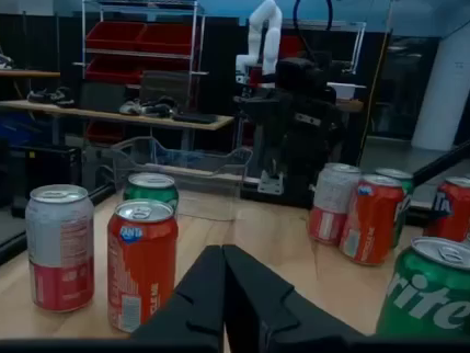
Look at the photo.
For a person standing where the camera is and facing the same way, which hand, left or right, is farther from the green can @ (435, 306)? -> Left.
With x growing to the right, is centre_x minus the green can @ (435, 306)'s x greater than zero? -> No.
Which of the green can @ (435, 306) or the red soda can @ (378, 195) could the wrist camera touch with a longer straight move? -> The red soda can.
